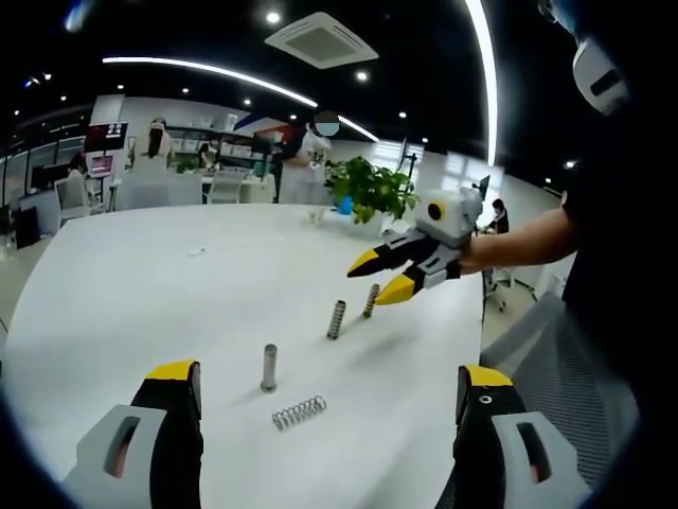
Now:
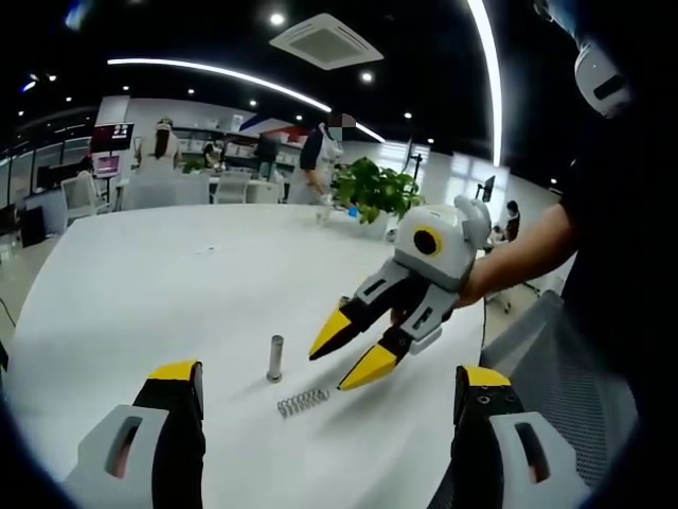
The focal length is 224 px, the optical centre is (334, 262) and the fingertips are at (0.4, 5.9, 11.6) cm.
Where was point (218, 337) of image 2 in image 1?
[212, 340]
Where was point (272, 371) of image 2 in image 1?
[266, 381]
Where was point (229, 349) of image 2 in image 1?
[224, 352]
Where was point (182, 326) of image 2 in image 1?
[176, 328]
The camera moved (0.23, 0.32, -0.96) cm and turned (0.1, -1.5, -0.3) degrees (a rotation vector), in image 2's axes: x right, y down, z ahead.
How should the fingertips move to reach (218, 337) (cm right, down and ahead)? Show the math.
Match in image 1: (212, 340)
Lens distortion: too large to triangulate
Depth by eye: about 24.1 cm
Right of the camera: about -14.4 cm
Down from the camera: about 9.3 cm
From the fingertips = (right, down, depth) - fingertips = (-14.4, 9.3, 24.1) - (0.4, 5.9, 11.6) = (-14.8, 3.4, 12.5) cm
Between the fingers? no
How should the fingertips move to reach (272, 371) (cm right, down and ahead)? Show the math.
Match in image 1: (266, 381)
Lens distortion: too large to triangulate
Depth by eye: about 20.2 cm
Right of the camera: about -6.2 cm
Down from the camera: about 11.0 cm
From the fingertips = (right, down, depth) - fingertips = (-6.2, 11.0, 20.2) - (0.4, 5.9, 11.6) = (-6.6, 5.1, 8.6) cm
Between the fingers? no
